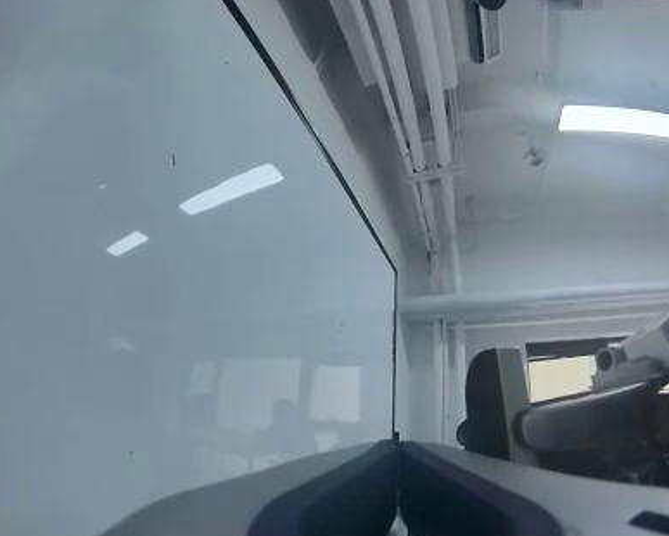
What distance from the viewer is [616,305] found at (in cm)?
147.4

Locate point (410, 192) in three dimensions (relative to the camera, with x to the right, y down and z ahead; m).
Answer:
(0.766, -0.807, 2.648)

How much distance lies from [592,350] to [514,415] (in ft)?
10.28

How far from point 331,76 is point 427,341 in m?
2.24

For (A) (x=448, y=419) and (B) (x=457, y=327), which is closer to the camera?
(A) (x=448, y=419)

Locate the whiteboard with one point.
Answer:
(106, 303)

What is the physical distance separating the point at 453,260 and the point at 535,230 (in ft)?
3.96

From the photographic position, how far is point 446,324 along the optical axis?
7.485ft

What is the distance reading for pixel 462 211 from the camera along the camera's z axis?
2753mm

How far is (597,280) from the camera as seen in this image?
183.0 centimetres

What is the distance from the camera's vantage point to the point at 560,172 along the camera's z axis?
6.672ft

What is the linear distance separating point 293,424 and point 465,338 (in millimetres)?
2388

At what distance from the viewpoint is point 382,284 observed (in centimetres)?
82.4

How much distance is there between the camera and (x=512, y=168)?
7.316 ft

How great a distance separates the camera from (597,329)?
1.82 metres

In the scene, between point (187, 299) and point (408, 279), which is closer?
point (187, 299)

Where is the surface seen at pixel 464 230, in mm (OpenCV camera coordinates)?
(1417, -455, 2685)

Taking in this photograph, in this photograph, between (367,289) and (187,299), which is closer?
(187,299)
